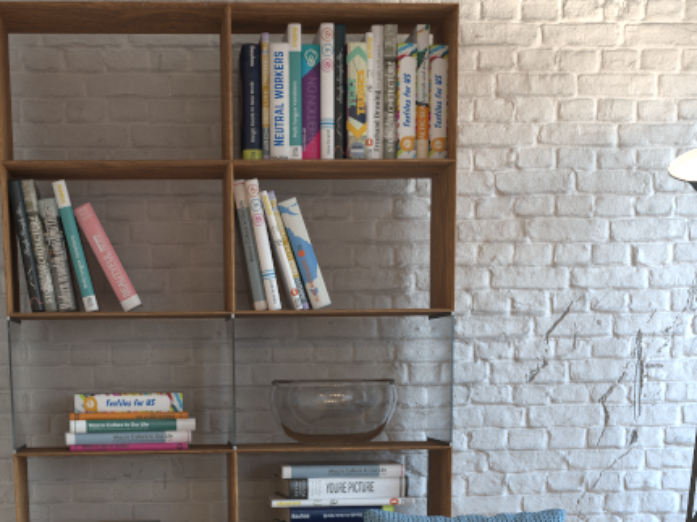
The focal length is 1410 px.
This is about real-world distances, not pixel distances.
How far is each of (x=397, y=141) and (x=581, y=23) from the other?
0.82 meters

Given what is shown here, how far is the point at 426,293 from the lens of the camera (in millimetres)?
4750

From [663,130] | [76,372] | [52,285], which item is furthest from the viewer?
[663,130]

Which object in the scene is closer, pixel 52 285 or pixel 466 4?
pixel 52 285

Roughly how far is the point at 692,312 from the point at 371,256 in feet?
3.57

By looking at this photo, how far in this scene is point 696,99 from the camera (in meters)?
4.91

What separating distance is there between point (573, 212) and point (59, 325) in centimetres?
170

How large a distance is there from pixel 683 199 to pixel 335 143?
4.03 feet

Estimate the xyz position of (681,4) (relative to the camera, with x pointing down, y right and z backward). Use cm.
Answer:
(-77, 104, -492)

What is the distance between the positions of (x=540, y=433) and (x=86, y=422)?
153 cm

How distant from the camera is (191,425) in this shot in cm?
429

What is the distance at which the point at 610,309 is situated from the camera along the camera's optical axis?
483 centimetres

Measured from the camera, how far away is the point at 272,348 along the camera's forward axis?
15.3 ft

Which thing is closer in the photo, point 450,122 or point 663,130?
point 450,122

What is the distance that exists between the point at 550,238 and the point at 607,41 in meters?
0.62

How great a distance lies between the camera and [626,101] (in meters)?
4.88

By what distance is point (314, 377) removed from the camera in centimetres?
468

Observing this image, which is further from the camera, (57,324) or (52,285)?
(57,324)

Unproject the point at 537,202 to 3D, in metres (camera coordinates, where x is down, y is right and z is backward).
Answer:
(-0.17, 0.61, -4.82)

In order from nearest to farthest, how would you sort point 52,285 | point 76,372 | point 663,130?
point 52,285 → point 76,372 → point 663,130

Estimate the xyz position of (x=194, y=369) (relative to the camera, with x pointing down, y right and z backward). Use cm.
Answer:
(34, -50, -463)

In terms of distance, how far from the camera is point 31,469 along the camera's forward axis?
454cm

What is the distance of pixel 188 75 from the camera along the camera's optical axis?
469cm
